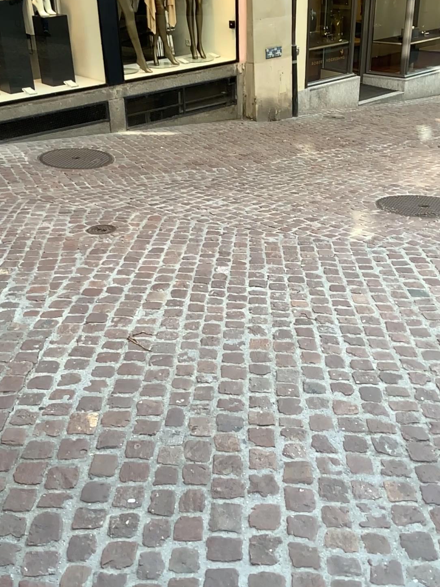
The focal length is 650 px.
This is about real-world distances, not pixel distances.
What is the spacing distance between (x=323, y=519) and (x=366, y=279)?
1808mm

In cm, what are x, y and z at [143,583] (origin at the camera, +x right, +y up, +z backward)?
(-20, -77, -175)

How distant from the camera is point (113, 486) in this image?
6.73 ft

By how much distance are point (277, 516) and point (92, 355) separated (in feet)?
3.68

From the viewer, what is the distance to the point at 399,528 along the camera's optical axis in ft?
6.28

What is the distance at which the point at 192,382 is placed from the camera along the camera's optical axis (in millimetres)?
2564

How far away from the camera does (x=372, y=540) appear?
6.15 ft

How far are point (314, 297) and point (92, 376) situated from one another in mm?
1258

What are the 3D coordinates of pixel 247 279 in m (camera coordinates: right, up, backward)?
(0.15, 0.08, -3.48)

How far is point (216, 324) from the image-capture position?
3.00m

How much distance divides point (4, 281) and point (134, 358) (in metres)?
1.07

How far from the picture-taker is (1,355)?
270 centimetres

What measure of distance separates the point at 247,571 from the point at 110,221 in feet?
9.75

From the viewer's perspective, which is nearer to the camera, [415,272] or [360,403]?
[360,403]

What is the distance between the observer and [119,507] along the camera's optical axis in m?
1.98

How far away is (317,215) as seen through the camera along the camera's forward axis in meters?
4.55

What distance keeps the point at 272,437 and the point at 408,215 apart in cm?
277

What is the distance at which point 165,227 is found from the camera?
168 inches

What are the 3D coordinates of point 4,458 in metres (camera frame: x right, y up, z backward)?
(-0.71, -0.54, -2.15)
